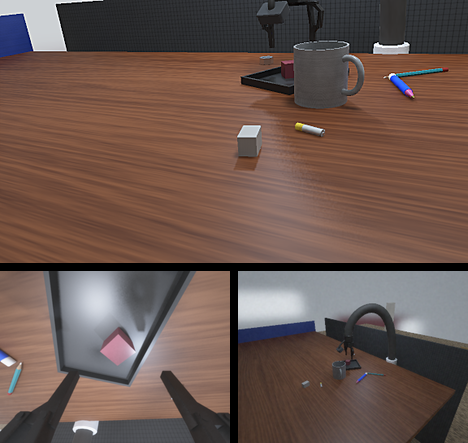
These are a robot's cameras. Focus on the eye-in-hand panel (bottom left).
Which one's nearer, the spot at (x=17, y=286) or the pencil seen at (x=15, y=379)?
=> spot at (x=17, y=286)
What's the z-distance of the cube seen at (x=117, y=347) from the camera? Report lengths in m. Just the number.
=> 0.107
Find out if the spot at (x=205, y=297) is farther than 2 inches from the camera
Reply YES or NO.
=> YES
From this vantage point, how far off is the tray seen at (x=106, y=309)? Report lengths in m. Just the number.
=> 0.114
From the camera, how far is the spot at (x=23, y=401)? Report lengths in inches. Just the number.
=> 10.1
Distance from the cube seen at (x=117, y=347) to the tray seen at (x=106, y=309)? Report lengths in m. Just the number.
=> 0.053
